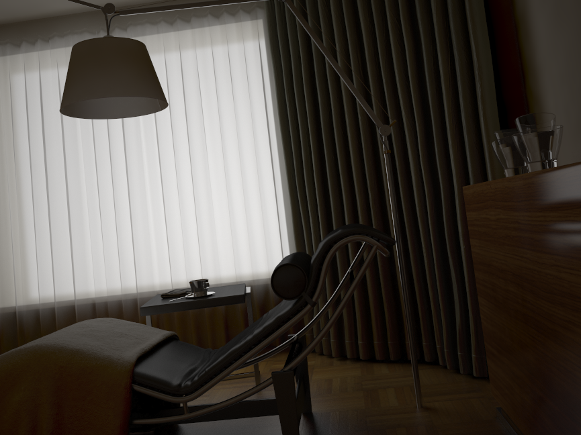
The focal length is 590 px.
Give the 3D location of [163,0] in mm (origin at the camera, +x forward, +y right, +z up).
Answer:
(4060, -891, 1522)

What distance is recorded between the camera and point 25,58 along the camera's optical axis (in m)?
4.06

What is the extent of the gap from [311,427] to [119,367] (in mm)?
836

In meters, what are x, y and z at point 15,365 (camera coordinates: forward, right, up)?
(2.14, -0.97, -0.52)

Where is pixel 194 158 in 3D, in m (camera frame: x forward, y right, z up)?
(3.95, -0.64, 0.39)

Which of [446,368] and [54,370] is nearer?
[54,370]

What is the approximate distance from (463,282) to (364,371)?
744 millimetres

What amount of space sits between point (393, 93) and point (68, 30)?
243 cm

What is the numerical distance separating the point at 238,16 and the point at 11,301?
2.48 metres

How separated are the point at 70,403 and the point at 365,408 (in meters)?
1.22

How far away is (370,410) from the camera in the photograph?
2604 mm

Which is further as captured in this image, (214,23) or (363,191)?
(214,23)

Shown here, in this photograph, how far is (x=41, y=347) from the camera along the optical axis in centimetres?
216

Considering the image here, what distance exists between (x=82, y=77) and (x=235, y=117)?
163 cm

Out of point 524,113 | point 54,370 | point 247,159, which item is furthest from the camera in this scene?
point 247,159

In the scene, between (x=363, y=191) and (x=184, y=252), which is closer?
(x=363, y=191)

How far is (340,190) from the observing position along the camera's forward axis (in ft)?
11.4

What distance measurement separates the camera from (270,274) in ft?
12.8

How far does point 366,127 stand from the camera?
10.8 ft

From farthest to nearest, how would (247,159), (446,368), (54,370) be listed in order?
(247,159) → (446,368) → (54,370)

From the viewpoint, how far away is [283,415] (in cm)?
205

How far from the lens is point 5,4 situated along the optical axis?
3824 millimetres

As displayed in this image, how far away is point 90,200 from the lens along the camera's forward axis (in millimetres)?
4019
